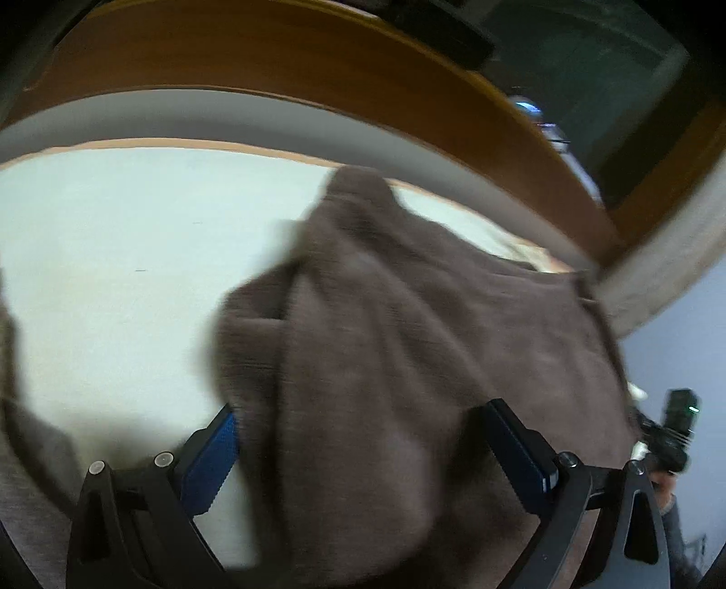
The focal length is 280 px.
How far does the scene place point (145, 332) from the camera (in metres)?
0.111

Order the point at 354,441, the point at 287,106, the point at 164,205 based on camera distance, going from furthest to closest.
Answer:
the point at 287,106, the point at 164,205, the point at 354,441

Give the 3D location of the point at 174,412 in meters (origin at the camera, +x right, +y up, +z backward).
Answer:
(-0.087, -0.044, -0.101)

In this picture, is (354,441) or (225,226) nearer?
(354,441)

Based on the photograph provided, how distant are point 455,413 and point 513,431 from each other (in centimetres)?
3.3

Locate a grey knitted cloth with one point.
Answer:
[23,490]

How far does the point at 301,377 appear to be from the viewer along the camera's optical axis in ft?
0.343

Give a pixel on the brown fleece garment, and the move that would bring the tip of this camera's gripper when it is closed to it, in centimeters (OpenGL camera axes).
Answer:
[409,345], offset (2.1, 2.1, -0.2)

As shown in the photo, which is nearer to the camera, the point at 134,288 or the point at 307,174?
the point at 134,288

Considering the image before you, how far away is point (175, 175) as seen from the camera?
161 mm

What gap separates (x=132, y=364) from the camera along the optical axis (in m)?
0.101

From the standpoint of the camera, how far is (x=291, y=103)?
0.205m

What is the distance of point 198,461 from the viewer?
7.0cm

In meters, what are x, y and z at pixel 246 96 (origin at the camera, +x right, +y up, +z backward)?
(-0.111, 0.206, -0.182)

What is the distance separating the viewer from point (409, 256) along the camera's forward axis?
17.5 centimetres

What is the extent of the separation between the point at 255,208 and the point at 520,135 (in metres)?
0.337

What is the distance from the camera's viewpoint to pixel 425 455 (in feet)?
0.358

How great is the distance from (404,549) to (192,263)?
0.585ft

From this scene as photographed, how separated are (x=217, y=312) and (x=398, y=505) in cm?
12.6
